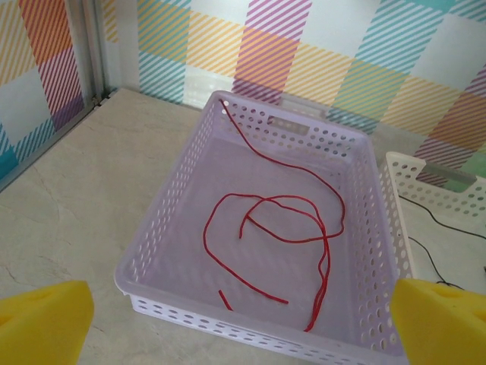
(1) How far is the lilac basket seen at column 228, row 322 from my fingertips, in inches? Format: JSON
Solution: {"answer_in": 6.1}
